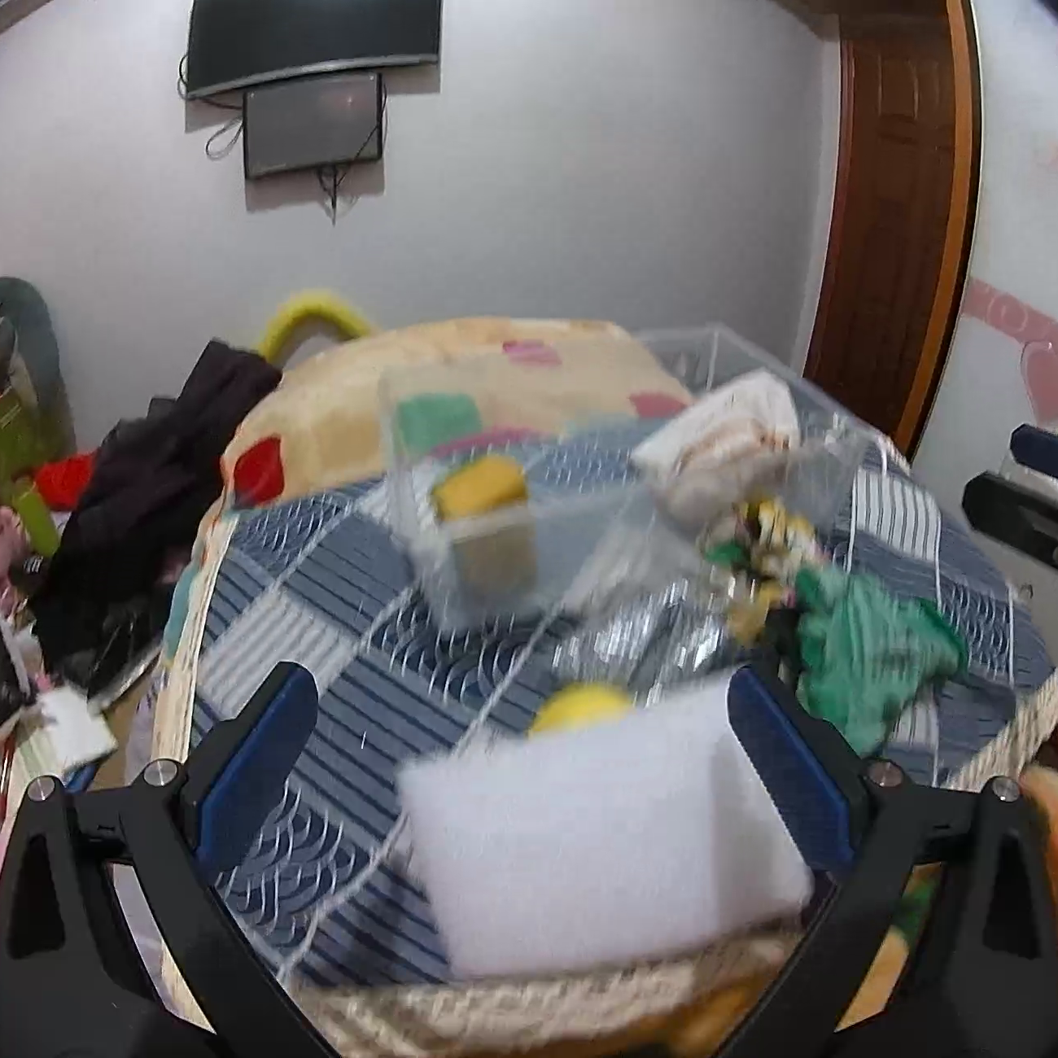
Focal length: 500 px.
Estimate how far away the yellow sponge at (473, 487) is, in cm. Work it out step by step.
True span ≈ 4.2 cm
Edge pixels: (432, 500), (523, 472)
Apparent span = sqrt((523 - 432)^2 + (500 - 472)^2) = 95 px
Distance from the camera = focal length * true span / apparent span = 500 * 4.2 / 95 = 22.1 cm
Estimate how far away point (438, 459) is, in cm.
34.8
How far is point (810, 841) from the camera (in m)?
0.062
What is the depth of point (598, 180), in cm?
136.7
